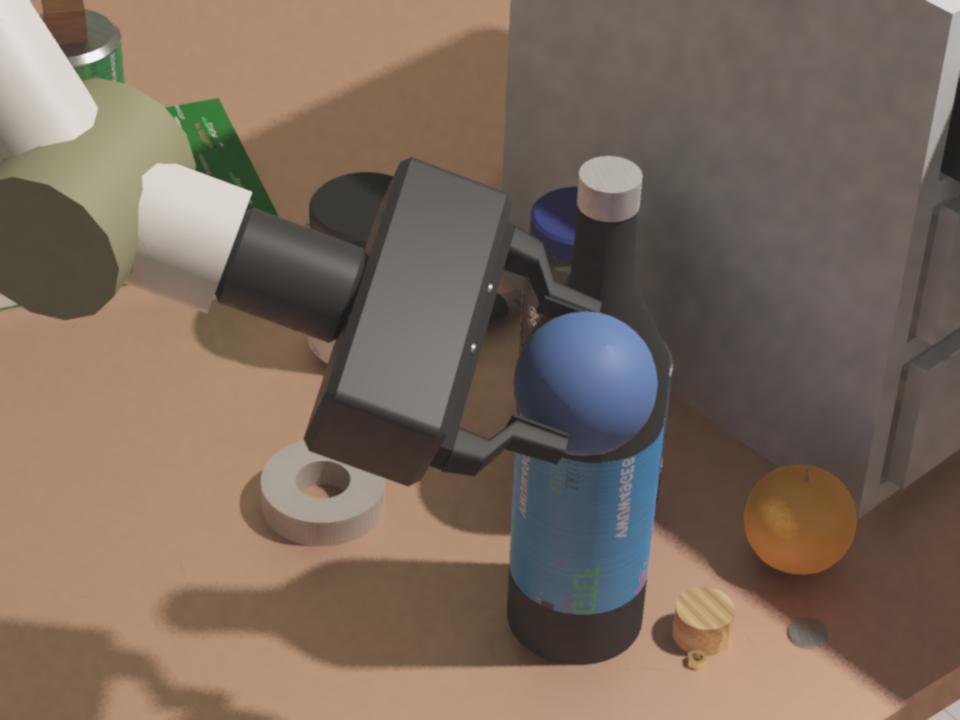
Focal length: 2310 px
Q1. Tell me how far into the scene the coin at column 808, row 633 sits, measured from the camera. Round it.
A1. roughly 128 cm

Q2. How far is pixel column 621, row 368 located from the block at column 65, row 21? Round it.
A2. roughly 57 cm

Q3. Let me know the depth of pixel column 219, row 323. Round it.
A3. roughly 148 cm

